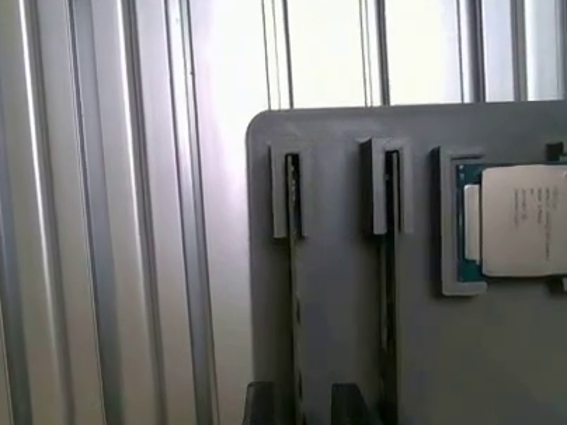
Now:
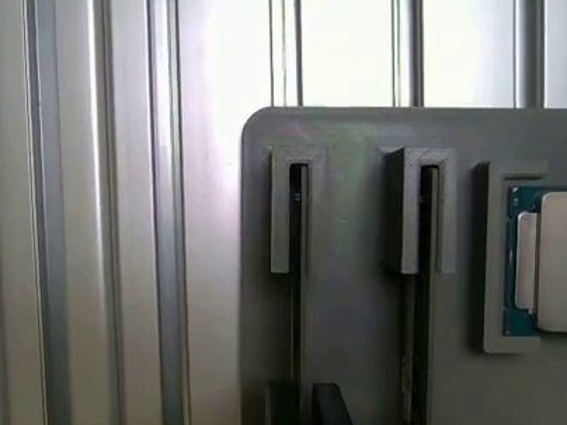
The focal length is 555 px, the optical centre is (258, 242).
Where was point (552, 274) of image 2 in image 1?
[492, 231]
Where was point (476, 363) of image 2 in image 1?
[438, 305]
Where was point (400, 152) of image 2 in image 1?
[369, 141]
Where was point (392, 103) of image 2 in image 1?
[364, 103]
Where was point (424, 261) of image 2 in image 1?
[390, 224]
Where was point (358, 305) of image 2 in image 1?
[344, 263]
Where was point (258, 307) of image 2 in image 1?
[266, 269]
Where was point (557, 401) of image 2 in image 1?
[505, 333]
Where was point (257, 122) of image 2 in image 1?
[258, 123]
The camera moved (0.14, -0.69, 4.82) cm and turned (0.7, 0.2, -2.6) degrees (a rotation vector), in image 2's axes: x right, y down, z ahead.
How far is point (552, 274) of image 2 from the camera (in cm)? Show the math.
Match in image 1: (492, 231)
Lens distortion: small
Without the rotation = (492, 231) rotated by (-0.7, -0.2, 2.6) degrees = (490, 248)
Parallax in x = 490 − 552 = -62 px
Pixels from centre = 490 − 258 = 232 px
Depth = (focal length × move right − pixels from centre × move ahead) / parallax = (555 × 0.14 − 232 × 4.82) / (-62) = (77.7 − 1118.24) / (-62) = -1040.54 / (-62) = 16.8 cm
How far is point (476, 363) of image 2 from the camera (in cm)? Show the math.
Match in image 1: (438, 305)
Lens distortion: small
Without the rotation = (438, 305) rotated by (-0.7, -0.2, 2.6) degrees = (433, 320)
Parallax in x = 433 − 476 = -43 px
Pixels from centre = 433 − 258 = 175 px
Depth = (focal length × move right − pixels from centre × move ahead) / parallax = (555 × 0.14 − 175 × 4.82) / (-43) = (77.7 − 843.5) / (-43) = -765.8 / (-43) = 17.8 cm
